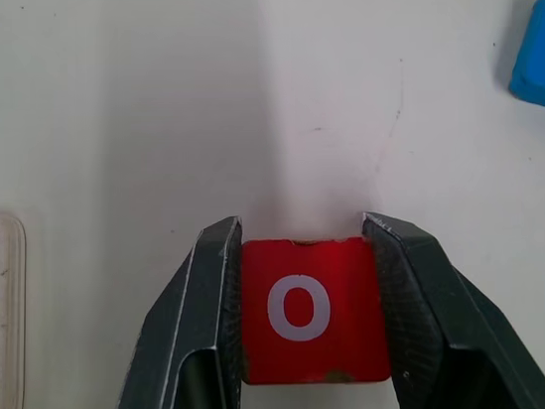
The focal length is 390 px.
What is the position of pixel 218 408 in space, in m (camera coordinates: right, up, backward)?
(-0.009, -0.034, -0.065)

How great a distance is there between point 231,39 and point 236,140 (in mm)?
34

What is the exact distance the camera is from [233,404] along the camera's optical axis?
6.9 cm

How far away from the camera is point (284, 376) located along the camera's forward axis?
3.21 inches

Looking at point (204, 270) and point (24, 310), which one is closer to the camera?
point (204, 270)

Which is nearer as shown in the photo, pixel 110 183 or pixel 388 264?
pixel 388 264

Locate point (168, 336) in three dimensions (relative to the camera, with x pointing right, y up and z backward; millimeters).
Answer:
(-16, -21, -60)

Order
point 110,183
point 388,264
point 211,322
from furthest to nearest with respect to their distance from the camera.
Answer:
point 110,183 > point 388,264 > point 211,322

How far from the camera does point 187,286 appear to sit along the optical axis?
6.8 cm

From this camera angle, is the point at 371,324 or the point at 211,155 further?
the point at 211,155

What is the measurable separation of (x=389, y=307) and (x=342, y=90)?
0.066 m

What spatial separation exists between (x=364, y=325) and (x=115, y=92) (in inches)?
3.73

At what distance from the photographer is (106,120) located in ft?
0.369

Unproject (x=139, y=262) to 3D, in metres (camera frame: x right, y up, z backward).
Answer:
(-0.035, -0.015, -0.102)

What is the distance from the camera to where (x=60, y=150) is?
0.110 m

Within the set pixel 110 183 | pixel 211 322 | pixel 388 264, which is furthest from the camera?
pixel 110 183

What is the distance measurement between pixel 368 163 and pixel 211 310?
0.067 metres

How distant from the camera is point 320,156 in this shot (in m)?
0.113

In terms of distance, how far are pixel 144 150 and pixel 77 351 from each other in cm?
5.6

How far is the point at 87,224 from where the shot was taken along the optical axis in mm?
104

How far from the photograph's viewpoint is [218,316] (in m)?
0.063

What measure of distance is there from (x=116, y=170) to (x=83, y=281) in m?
0.032

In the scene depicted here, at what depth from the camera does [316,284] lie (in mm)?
89
